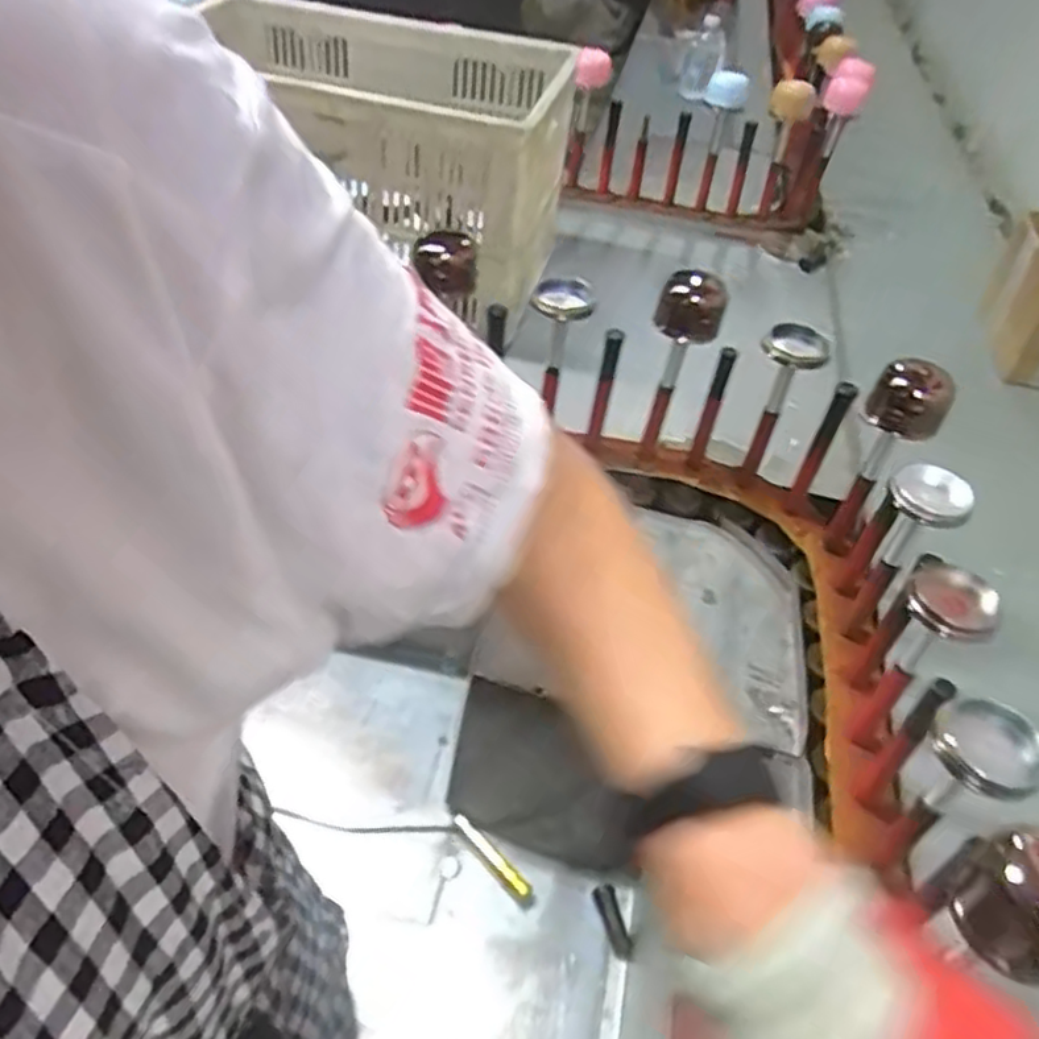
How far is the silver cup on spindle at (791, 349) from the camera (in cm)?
72.5
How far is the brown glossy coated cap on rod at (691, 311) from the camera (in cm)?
72.9
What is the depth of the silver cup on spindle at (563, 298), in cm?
75.2
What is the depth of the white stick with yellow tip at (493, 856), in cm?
75.2
